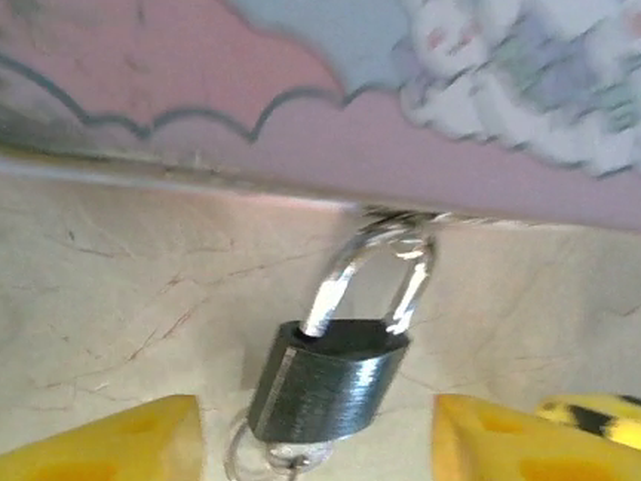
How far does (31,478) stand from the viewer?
0.226 feet

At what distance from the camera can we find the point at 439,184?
8.6 cm

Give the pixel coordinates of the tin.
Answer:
[291, 27]

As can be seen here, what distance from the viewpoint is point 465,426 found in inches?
3.09

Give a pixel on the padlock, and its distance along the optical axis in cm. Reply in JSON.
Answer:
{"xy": [330, 379], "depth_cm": 12.6}

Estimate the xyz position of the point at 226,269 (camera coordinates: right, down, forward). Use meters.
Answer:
(-0.023, 0.007, 0.141)

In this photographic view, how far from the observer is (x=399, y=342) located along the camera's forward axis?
13.5 cm

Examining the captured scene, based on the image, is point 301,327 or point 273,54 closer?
point 273,54

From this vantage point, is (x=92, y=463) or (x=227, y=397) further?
(x=227, y=397)

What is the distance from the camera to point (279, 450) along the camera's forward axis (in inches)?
5.96

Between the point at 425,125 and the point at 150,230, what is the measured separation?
73 mm

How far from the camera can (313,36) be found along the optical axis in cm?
7.3

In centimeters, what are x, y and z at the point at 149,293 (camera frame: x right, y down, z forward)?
(-3.8, 1.2, 13.1)

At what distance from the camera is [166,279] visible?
0.436ft

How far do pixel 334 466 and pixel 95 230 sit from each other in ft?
0.297

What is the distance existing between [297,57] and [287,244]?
82mm

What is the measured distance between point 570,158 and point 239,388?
9.2cm

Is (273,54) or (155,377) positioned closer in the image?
(273,54)

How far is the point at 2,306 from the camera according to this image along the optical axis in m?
0.114
